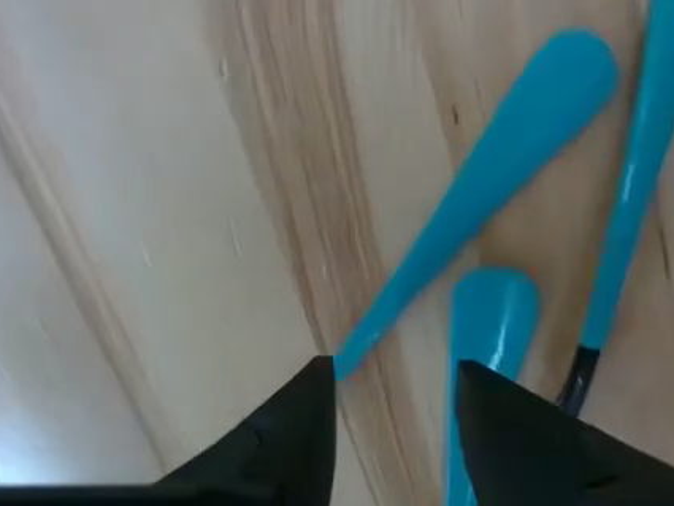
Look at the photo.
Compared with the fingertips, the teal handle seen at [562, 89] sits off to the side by 3.3 centimeters to the right.
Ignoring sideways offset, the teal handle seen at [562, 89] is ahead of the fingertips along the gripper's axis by 1.6 centimeters.
